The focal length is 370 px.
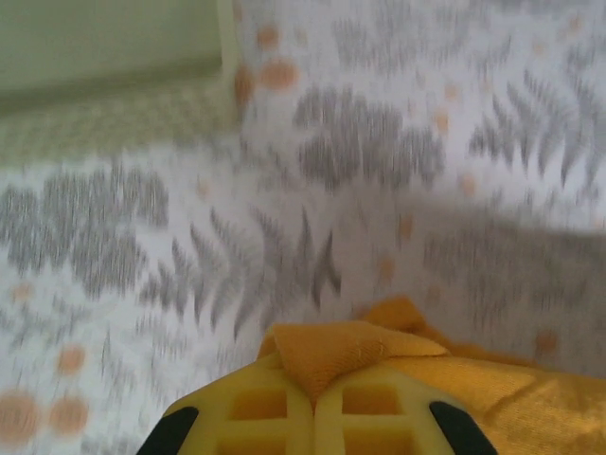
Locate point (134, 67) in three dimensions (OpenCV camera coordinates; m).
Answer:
(-0.146, -0.137, 0.312)

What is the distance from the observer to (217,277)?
286 millimetres

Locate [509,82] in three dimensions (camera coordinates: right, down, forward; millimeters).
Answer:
(174, -124, 312)

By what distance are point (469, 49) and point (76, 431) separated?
437mm

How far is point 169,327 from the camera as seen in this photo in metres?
0.28

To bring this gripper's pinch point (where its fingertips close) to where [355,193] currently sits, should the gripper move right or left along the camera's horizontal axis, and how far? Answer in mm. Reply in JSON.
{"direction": "right", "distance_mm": 38}

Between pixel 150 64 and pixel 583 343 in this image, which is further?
pixel 150 64

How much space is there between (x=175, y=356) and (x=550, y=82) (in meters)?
0.38

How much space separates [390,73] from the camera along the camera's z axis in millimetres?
314

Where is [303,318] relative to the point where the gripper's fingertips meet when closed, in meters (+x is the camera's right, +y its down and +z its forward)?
(-0.004, 0.034, 0.186)

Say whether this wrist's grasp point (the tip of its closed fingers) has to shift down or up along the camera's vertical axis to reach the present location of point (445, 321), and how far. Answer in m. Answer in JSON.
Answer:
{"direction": "down", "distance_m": 0.037}

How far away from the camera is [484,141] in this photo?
0.30m

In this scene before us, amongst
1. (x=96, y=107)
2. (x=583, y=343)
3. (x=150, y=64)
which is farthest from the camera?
(x=150, y=64)

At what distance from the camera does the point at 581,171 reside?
0.980 feet

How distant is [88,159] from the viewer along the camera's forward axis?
0.990ft

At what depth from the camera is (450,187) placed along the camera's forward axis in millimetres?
297

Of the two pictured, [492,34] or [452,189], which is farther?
[492,34]

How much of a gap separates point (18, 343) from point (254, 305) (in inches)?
7.15

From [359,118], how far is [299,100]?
5.2 centimetres

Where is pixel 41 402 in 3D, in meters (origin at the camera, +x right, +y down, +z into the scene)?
(-0.196, 0.129, 0.270)

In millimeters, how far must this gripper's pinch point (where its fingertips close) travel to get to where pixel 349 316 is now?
192

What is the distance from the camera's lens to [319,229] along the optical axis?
292mm

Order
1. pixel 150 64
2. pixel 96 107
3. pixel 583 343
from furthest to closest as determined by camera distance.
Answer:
pixel 150 64 > pixel 583 343 > pixel 96 107

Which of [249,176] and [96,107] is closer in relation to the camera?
[96,107]

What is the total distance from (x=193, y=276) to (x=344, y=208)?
12.9 cm

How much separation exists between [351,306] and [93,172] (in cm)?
23.5

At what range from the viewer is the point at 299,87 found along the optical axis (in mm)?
313
